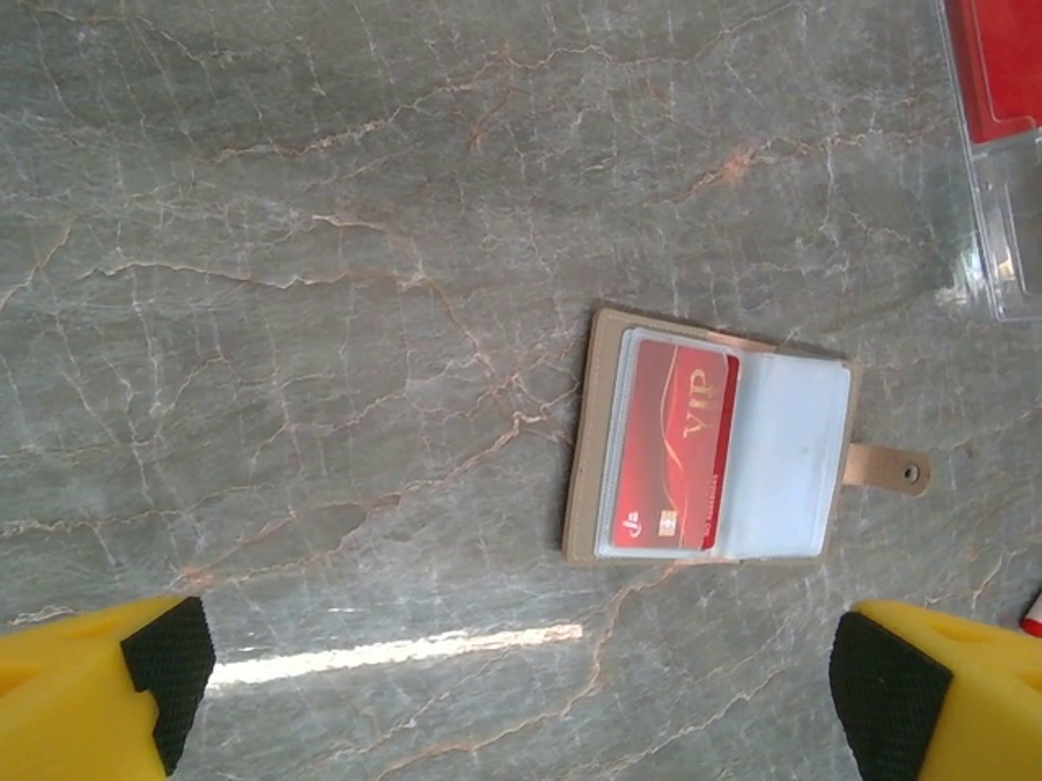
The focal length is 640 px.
**Question:** Length of the red credit card at (686, 386), in centimetres?
**Answer:** Roughly 8.5 centimetres.

